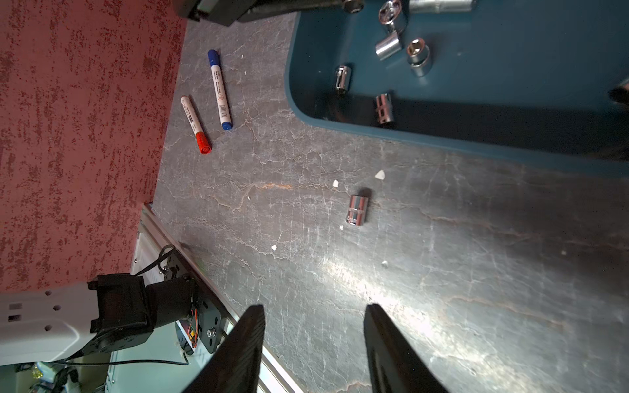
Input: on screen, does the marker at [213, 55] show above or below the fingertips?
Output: Above
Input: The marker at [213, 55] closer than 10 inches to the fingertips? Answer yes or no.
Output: No
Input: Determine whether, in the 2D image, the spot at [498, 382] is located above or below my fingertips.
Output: Below
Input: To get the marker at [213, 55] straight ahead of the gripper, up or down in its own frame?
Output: Up
